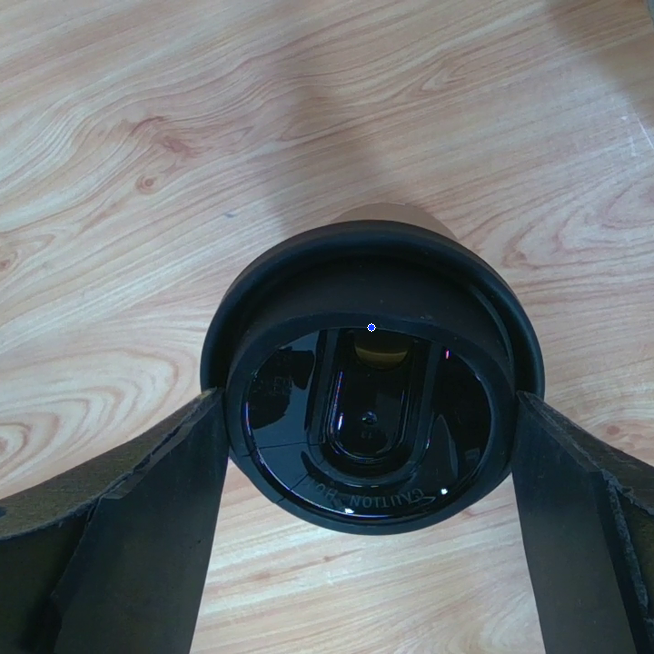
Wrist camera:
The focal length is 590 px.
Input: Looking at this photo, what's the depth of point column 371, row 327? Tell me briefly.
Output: About 4.9 inches from the camera.
